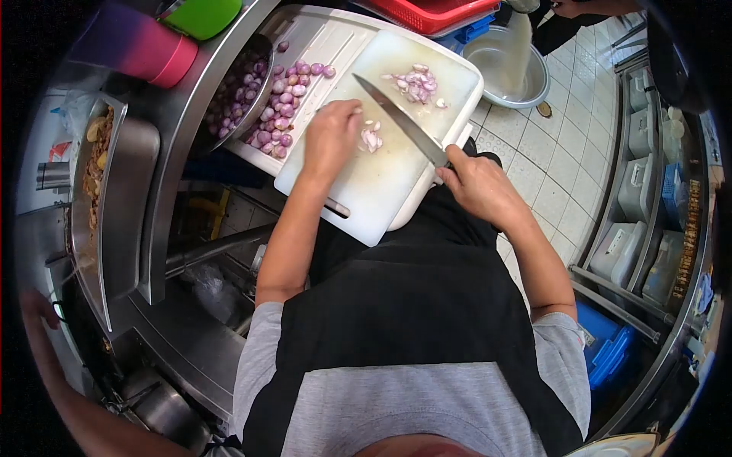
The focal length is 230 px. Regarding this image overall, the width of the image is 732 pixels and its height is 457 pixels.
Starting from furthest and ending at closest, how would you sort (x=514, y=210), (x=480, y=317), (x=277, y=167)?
(x=277, y=167), (x=514, y=210), (x=480, y=317)

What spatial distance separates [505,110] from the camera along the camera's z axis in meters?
0.866

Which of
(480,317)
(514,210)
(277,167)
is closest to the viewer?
(480,317)

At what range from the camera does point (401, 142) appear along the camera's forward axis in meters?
0.354

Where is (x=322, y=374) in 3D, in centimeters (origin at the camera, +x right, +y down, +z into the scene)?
(-4.4, 11.5, 17.5)

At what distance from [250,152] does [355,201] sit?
0.775 ft

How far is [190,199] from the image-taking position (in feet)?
3.029

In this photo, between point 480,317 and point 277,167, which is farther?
point 277,167

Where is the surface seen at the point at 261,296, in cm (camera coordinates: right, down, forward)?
(-16.5, 8.1, 30.9)

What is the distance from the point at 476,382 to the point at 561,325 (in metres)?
0.153

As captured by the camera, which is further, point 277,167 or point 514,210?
point 277,167

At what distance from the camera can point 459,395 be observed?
14.5 cm

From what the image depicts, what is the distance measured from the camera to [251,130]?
0.364m

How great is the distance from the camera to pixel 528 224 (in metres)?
0.237

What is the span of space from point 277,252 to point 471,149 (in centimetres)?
92.8

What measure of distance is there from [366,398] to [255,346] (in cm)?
14.3

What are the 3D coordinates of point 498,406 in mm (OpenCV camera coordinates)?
(101, 134, 133)

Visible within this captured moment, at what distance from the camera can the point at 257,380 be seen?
0.569ft

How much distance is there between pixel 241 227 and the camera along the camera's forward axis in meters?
1.123

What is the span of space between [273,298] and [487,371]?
0.282m

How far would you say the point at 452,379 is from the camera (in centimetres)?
15.5

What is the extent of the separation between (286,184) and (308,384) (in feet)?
1.019
